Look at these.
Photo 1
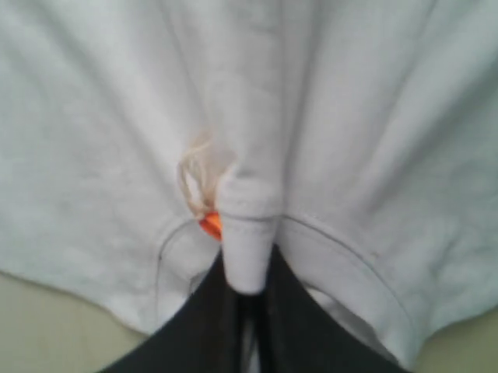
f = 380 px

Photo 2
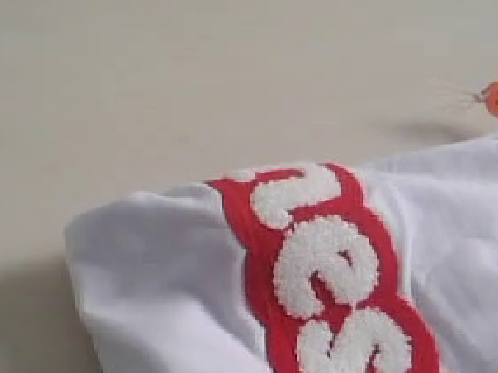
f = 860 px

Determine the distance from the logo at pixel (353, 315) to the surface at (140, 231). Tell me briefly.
I get 3.6 inches.
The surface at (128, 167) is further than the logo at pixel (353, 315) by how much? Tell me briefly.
The surface at (128, 167) sits 2.8 inches further back.
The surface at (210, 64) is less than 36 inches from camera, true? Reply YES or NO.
YES
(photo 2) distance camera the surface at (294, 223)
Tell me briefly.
Around 13.3 inches.
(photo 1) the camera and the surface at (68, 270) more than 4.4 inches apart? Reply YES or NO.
YES
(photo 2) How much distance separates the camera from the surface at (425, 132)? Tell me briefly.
The camera is 17.9 inches from the surface at (425, 132).
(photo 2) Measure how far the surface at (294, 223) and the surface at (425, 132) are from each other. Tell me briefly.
I get 5.7 inches.
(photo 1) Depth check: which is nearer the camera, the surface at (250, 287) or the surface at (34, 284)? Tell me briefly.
The surface at (250, 287).
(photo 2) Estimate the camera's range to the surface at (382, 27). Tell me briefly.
It's roughly 20.0 inches from the lens.
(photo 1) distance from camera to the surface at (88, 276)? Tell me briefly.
Roughly 7.8 inches.
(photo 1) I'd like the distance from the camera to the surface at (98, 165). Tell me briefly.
7.2 inches or so.
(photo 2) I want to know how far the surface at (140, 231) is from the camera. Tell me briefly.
Maybe 13.0 inches.
